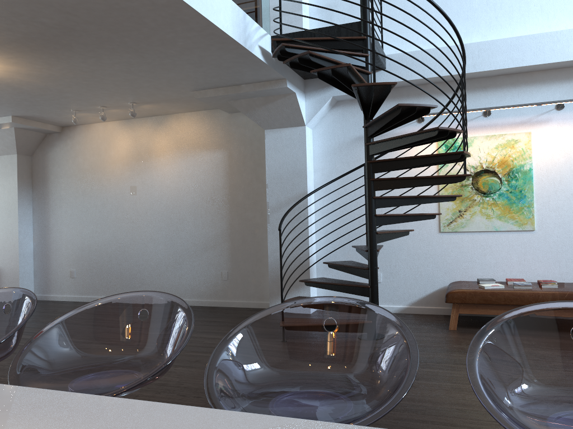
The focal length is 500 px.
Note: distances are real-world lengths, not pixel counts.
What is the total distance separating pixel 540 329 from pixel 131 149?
762 centimetres

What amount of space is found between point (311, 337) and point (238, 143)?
617cm

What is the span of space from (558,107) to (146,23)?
15.6 ft

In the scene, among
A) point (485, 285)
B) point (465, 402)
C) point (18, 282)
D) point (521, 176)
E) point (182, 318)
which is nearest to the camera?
point (182, 318)

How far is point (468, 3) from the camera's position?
6.29 m

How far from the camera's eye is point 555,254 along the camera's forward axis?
19.5 feet

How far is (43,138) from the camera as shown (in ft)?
28.4

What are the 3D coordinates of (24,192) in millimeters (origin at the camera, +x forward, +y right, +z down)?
(8633, -4551, -375)

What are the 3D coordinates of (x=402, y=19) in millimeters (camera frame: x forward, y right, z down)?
(6569, 1537, -2581)

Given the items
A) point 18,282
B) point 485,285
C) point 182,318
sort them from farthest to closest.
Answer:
point 18,282 > point 485,285 > point 182,318

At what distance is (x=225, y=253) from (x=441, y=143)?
344cm

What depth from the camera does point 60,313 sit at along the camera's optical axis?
7241mm

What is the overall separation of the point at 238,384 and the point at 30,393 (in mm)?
486

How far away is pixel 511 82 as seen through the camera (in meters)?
6.11

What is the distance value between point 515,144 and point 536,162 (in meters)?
0.33

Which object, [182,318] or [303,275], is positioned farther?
[303,275]

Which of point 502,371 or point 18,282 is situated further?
point 18,282

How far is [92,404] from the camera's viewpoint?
1.06m

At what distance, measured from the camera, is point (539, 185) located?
600cm

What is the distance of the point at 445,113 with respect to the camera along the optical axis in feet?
20.0

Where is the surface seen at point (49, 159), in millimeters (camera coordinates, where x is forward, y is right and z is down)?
(8642, -4127, -960)

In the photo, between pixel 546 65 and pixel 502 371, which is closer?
pixel 502 371

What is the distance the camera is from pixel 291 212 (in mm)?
6773
